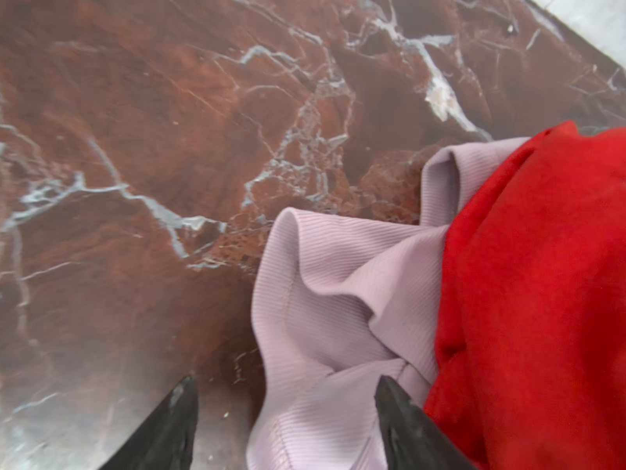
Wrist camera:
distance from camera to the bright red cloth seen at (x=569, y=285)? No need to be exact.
Approx. 10 centimeters.

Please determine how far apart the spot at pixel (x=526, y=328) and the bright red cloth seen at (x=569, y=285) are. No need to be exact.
Approx. 2 centimeters.

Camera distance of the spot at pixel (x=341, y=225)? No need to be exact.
Approx. 13 centimeters.

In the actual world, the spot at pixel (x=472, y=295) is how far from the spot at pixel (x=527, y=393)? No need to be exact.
Approx. 3 centimeters.

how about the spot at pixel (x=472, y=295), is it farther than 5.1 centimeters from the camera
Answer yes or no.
Yes.

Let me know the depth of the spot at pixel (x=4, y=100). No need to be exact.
Approx. 9 centimeters.

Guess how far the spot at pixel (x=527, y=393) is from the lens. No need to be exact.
Approx. 9 centimeters.

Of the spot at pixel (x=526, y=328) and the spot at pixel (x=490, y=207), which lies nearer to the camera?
The spot at pixel (x=526, y=328).

